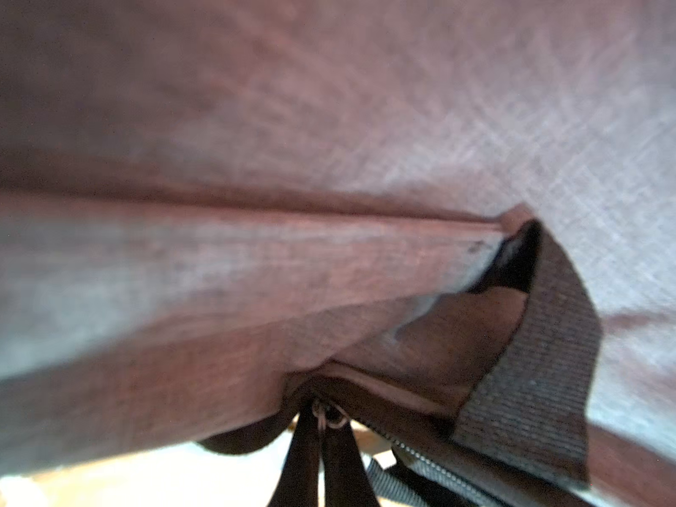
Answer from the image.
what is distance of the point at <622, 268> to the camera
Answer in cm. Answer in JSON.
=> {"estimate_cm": 8.5}
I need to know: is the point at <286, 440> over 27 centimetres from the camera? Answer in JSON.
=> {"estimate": false}
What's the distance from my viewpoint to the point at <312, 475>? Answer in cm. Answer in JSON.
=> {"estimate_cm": 6.5}
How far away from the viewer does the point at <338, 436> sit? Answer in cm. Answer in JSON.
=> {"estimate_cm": 7.4}
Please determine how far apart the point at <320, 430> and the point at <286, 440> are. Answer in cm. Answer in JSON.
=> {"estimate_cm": 4.2}
